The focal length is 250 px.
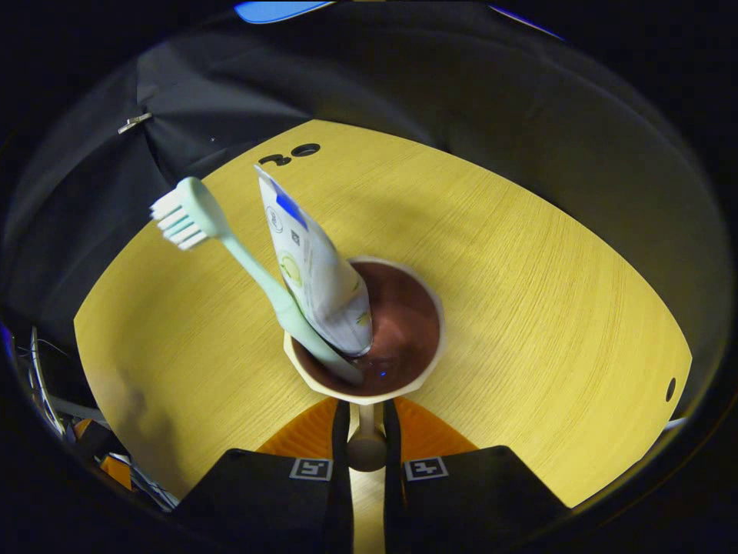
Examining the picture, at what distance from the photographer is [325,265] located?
8.9 centimetres

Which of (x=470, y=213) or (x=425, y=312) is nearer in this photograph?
(x=425, y=312)

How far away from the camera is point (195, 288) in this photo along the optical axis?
0.240 meters

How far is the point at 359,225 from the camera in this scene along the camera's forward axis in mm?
277

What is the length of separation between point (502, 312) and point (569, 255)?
0.150 m

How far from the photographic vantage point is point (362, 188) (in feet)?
1.032

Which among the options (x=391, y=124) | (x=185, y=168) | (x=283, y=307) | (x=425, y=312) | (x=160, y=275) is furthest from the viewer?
(x=185, y=168)

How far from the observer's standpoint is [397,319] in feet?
0.474

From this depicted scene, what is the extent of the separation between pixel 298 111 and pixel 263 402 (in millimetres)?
616

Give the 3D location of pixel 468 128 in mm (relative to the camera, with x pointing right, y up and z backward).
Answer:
(142, 239, -269)

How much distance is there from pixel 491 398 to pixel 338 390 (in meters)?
0.146

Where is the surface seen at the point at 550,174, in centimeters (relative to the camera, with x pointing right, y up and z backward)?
(24.5, 15.8, -23.7)

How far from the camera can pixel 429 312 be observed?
12.3 cm

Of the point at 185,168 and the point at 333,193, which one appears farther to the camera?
the point at 185,168

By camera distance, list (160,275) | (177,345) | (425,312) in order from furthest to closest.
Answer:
(160,275) > (177,345) > (425,312)

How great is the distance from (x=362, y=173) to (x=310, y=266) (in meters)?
0.300

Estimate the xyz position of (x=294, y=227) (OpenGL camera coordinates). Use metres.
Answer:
(-0.025, 0.019, -0.080)

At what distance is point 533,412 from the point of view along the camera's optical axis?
0.154 meters

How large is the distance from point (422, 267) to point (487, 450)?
19.8 centimetres

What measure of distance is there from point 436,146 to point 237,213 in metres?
0.339

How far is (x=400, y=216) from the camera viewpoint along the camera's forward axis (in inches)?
11.10

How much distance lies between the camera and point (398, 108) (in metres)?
0.305

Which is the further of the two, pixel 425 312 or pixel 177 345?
pixel 177 345
